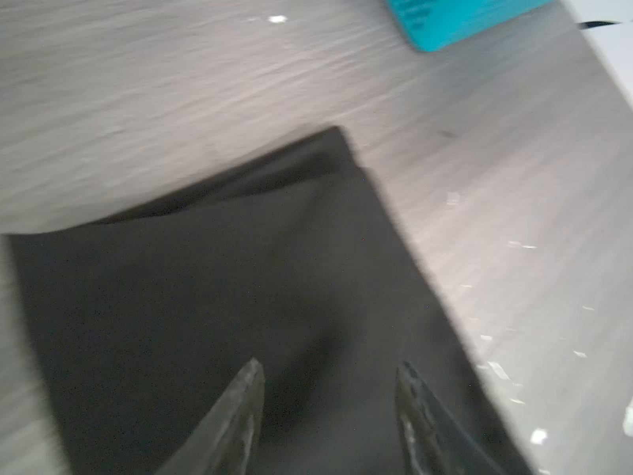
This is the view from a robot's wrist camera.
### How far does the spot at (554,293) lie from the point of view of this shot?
245 mm

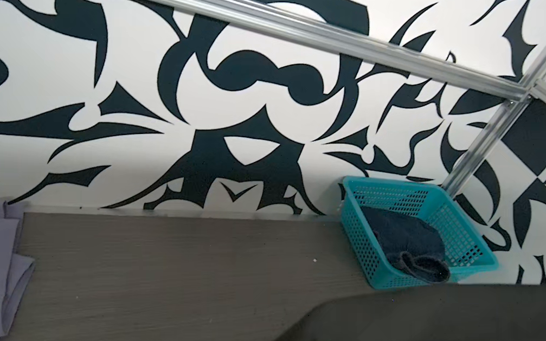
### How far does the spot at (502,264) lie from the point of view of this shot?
864 mm

